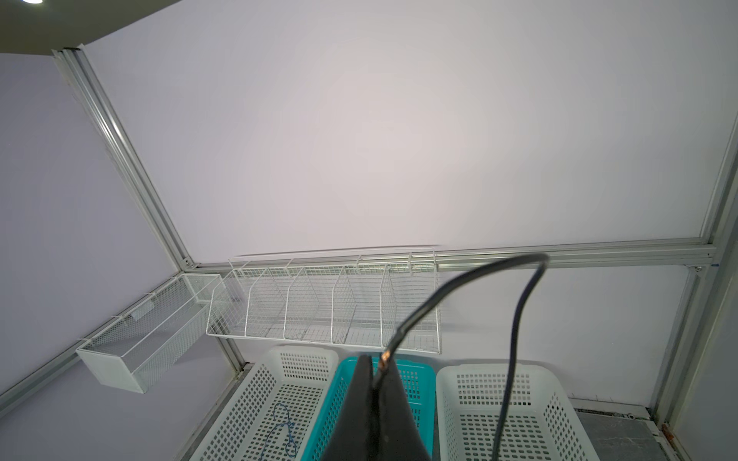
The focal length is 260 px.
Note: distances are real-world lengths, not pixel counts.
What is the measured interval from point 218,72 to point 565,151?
2.244ft

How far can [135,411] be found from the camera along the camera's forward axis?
656 mm

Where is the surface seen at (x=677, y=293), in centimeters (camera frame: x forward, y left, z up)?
(48.2, -56.8, -12.7)

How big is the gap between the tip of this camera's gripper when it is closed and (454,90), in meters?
0.466

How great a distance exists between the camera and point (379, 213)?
578mm

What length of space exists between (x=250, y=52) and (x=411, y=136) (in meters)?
0.354

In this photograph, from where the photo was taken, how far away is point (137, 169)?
685 mm

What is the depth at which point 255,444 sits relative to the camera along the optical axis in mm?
678

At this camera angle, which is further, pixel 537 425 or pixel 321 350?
pixel 321 350

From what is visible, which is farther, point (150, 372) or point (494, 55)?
point (150, 372)

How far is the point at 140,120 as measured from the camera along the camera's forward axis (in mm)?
638

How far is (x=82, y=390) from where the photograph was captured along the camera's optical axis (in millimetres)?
570

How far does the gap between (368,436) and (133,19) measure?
0.818 metres

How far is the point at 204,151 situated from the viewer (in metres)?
0.627

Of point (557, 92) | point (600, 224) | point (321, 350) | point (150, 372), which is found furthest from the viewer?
point (321, 350)

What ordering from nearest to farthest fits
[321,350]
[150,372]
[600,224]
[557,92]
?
[557,92] → [600,224] → [150,372] → [321,350]

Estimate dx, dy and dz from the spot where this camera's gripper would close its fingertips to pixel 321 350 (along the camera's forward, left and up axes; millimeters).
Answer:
(674, 153, -310)

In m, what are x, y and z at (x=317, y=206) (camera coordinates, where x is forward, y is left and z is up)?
(0.609, 0.131, 0.034)

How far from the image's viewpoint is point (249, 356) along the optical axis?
931 mm

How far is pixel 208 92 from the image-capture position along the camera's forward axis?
22.21 inches

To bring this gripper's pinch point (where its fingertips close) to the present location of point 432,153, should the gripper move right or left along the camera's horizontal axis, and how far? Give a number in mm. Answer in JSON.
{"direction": "right", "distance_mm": 117}

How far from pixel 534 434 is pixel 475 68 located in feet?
2.351

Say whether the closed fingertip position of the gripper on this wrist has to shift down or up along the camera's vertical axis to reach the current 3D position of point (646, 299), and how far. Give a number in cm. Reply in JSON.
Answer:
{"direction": "down", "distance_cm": 9.3}

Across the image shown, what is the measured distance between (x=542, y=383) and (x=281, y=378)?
0.722 m

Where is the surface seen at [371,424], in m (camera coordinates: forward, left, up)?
(0.064, 0.000, -0.047)

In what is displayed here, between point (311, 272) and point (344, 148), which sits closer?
point (344, 148)

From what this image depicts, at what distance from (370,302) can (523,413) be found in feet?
1.408
